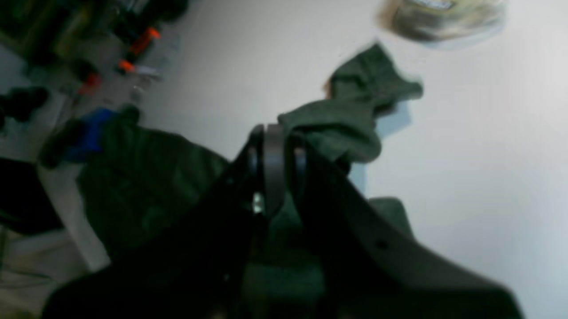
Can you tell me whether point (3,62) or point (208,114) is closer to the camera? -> point (208,114)
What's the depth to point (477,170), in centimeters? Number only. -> 18.6
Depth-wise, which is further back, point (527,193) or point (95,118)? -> point (95,118)
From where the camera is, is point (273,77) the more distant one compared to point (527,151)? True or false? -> true
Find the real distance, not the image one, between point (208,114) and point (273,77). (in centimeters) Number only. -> 12.0
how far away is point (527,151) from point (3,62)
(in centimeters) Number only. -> 189.2
